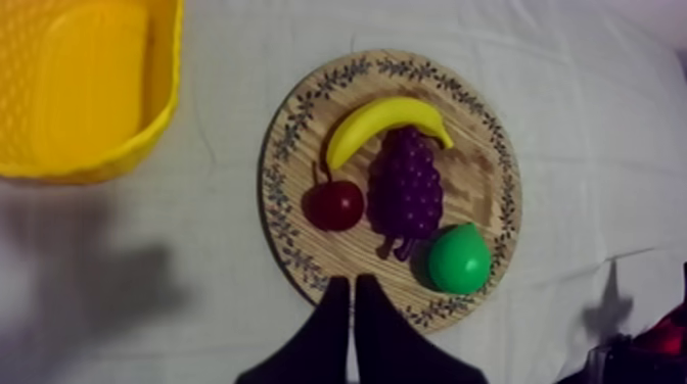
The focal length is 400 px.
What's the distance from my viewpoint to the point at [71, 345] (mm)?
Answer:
roughly 297 millimeters
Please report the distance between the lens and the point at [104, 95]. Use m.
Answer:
roughly 0.34 meters
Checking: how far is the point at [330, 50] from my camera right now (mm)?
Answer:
roughly 431 millimeters
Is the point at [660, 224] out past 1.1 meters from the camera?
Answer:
no
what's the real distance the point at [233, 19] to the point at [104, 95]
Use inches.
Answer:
roughly 6 inches
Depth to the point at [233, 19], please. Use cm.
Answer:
roughly 40 centimeters
